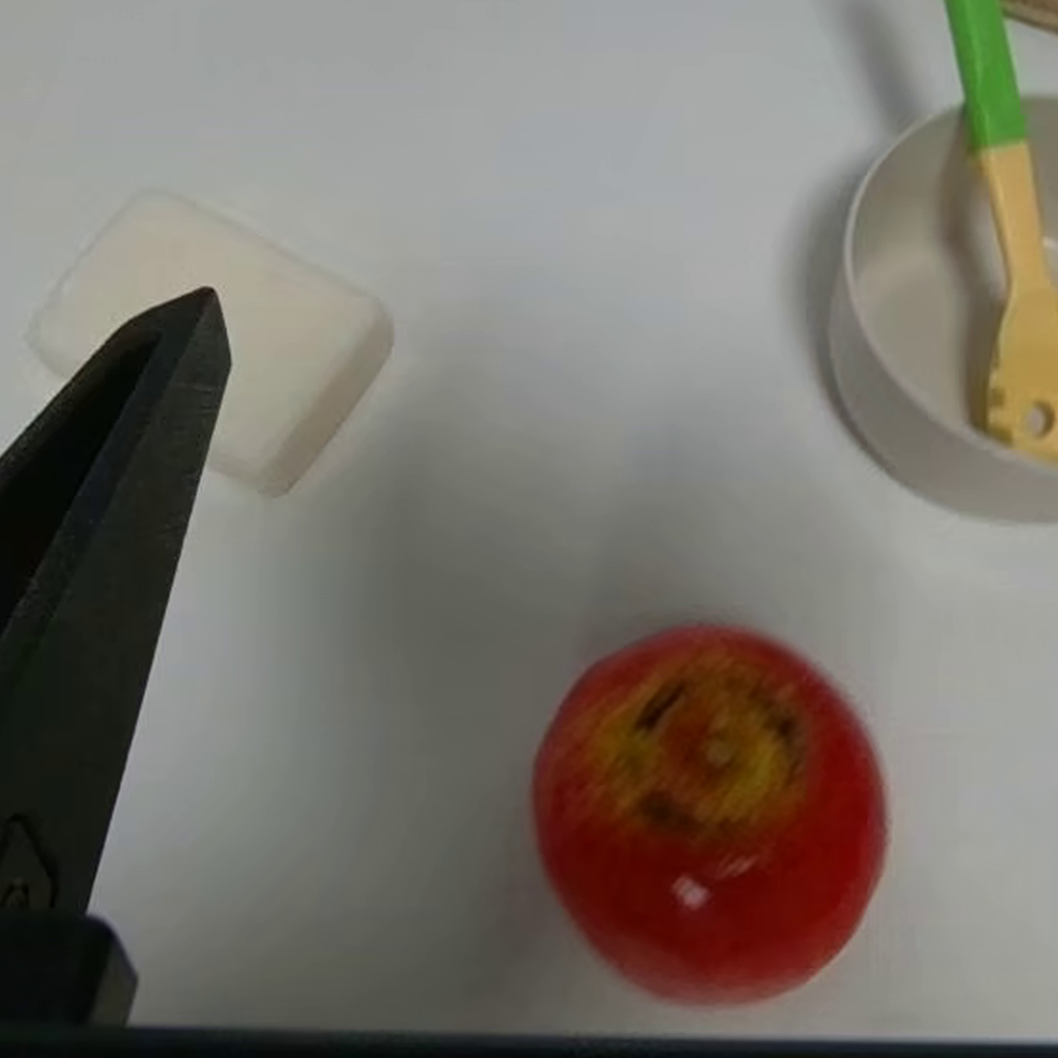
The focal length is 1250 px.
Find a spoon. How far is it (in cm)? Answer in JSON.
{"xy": [1005, 203], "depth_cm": 34.8}
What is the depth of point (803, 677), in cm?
26.3
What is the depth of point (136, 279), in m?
0.348
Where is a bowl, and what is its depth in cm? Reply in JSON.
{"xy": [925, 412], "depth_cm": 30.5}
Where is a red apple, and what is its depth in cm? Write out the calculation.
Location: (706, 809)
Opposite edges: (622, 651), (802, 982)
Apparent size = √((802 − 622)² + (982 − 651)²) = 377 px
Actual size ≈ 7.5 cm
Depth = focal length × actual size ÷ apparent size = 1250 × 7.5 ÷ 377 = 24.9 cm
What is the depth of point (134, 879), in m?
0.297
